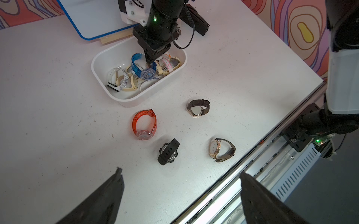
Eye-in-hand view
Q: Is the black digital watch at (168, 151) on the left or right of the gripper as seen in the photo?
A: Relative to the end effector, the black digital watch at (168, 151) falls on the left.
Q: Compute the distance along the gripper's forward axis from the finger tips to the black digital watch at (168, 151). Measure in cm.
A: The remaining forward travel before the fingers are even with the black digital watch at (168, 151) is 14.6cm.
